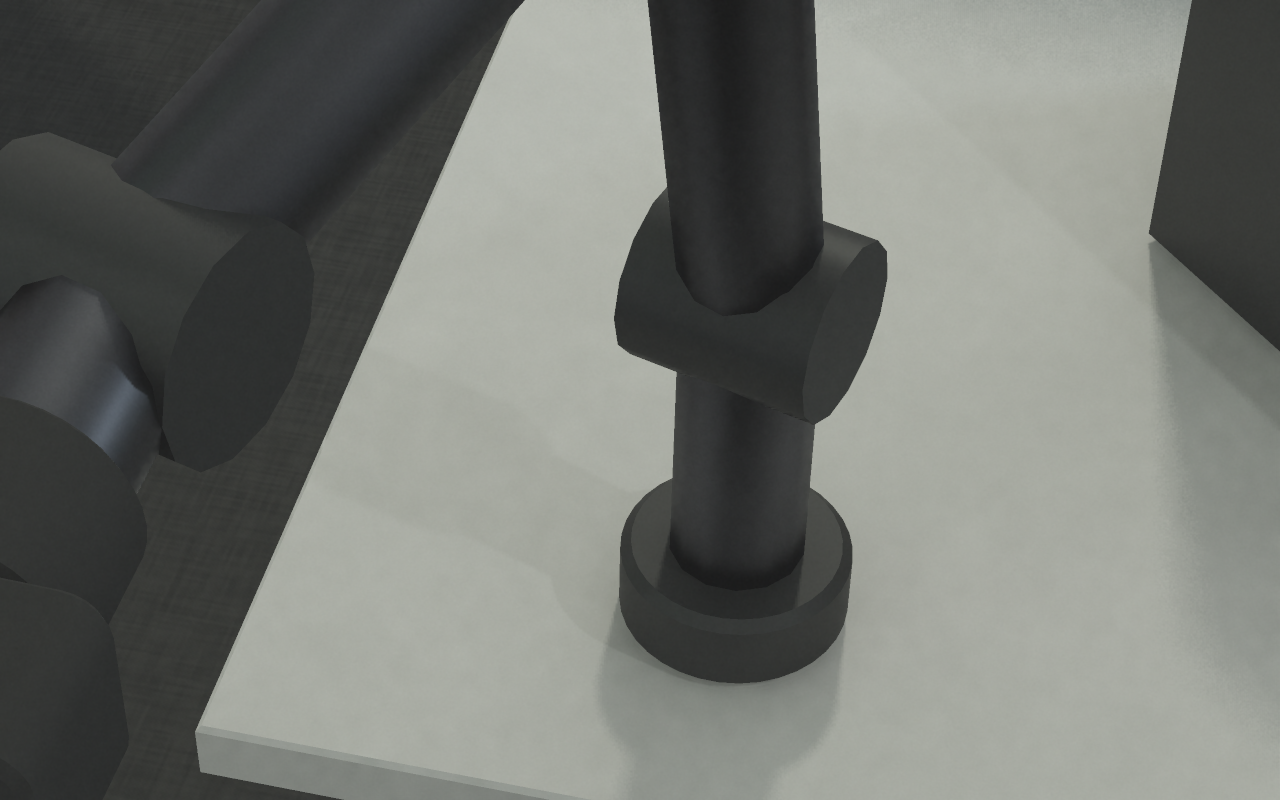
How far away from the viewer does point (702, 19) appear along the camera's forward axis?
2.772ft

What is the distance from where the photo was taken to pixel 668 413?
117.4cm

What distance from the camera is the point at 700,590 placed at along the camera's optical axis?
3.462ft

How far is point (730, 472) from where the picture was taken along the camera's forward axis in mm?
1014

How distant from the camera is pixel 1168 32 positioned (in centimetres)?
137.2

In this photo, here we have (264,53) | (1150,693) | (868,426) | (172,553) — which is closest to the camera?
(264,53)

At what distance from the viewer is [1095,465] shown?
115.7 centimetres

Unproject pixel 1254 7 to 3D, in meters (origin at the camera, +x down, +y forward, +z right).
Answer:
(-0.156, 1.139, 0.245)

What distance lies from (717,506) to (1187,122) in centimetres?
31.1

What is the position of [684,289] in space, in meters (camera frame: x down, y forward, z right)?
(-0.037, 0.964, 0.015)

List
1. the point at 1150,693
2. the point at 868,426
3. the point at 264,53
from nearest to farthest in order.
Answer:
the point at 264,53, the point at 1150,693, the point at 868,426

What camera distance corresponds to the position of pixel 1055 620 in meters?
1.095

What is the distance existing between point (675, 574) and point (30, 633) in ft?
1.546

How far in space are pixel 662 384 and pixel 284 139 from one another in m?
0.483

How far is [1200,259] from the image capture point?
1.231 metres

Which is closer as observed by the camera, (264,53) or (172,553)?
(264,53)

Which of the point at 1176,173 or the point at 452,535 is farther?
the point at 1176,173

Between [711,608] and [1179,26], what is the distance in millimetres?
477

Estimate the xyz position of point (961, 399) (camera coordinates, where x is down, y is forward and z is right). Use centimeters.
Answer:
(0.0, 118.3, 13.3)

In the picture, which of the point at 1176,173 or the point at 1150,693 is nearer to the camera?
the point at 1150,693

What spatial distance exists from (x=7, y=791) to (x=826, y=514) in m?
0.533

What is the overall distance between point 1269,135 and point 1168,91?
18.3cm

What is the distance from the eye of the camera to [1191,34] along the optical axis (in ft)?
3.875
